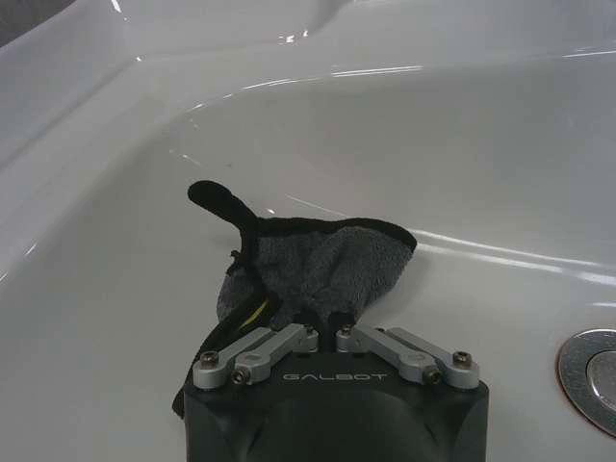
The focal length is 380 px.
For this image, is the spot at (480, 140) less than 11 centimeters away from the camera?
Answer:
no
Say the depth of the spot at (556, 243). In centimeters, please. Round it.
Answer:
24 centimeters
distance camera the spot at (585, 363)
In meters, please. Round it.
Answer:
0.22 meters
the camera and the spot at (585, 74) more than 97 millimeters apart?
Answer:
yes
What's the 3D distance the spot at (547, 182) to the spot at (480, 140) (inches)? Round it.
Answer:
2 inches
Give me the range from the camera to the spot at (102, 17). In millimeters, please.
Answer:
321 millimeters
